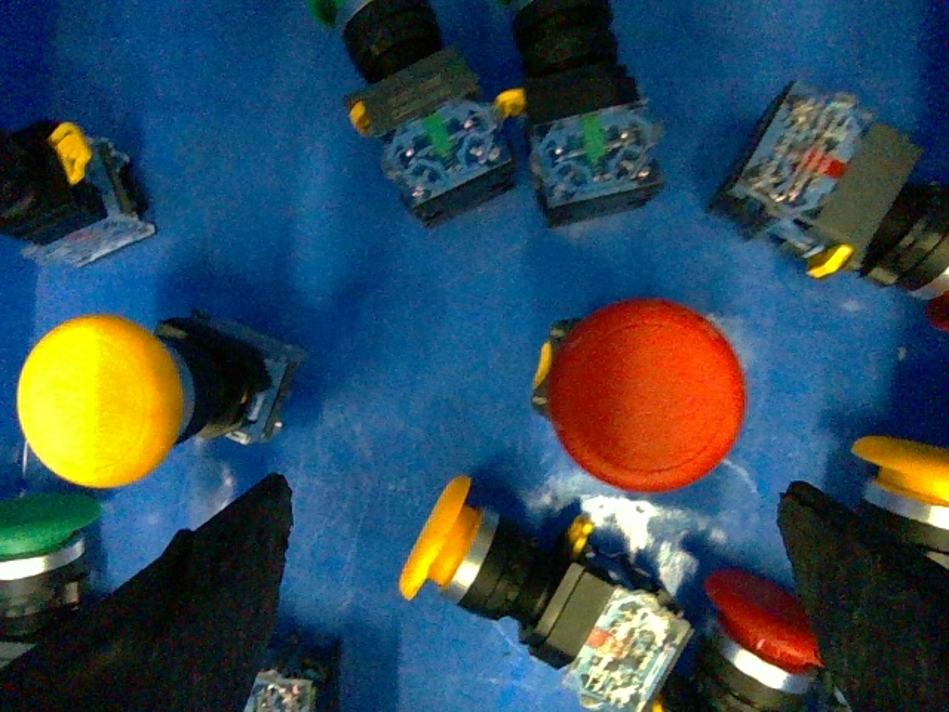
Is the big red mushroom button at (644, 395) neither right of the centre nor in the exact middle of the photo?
No.

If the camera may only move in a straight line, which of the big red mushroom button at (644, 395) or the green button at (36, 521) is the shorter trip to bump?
The big red mushroom button.

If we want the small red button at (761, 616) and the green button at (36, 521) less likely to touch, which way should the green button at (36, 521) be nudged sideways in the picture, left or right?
Left.

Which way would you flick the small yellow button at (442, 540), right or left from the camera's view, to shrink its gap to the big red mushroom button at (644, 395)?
Right.

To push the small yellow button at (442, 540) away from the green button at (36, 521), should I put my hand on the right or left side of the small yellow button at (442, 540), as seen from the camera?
Left.

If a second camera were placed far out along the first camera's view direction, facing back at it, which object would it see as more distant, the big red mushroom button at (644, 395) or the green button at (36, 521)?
The big red mushroom button.

